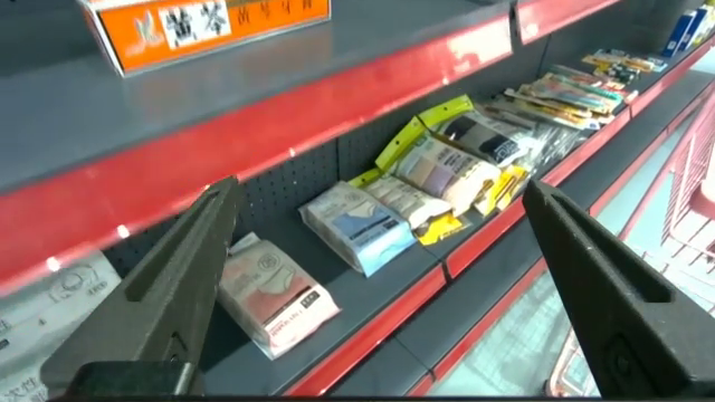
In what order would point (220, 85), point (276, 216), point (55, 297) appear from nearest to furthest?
point (220, 85) < point (55, 297) < point (276, 216)

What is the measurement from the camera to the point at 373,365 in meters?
0.904

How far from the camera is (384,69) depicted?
0.929 ft

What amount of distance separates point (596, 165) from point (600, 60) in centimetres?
39.4

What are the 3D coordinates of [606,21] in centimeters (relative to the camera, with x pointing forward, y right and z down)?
(134.2, 91.9, -67.8)

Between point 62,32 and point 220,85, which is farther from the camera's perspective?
point 62,32

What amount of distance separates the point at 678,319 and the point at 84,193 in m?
0.239

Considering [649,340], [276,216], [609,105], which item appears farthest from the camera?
[609,105]

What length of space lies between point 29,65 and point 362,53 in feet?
0.810

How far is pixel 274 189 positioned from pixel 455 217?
1.159 feet

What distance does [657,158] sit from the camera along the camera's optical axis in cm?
163.4

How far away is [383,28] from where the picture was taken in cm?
30.9

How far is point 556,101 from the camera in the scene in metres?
1.028

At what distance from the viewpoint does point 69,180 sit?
0.185 m

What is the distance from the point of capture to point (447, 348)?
3.118ft

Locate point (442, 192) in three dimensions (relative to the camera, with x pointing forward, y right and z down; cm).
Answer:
(73.1, 17.3, -2.7)

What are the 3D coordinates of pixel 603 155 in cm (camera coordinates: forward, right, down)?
(148.0, 100.3, -20.5)

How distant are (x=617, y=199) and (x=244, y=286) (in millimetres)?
1556

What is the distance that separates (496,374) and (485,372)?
0.101 ft

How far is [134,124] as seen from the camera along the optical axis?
20.6 centimetres

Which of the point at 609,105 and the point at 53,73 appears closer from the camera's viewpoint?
the point at 53,73

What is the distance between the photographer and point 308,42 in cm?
28.8

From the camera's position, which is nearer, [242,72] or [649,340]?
[649,340]
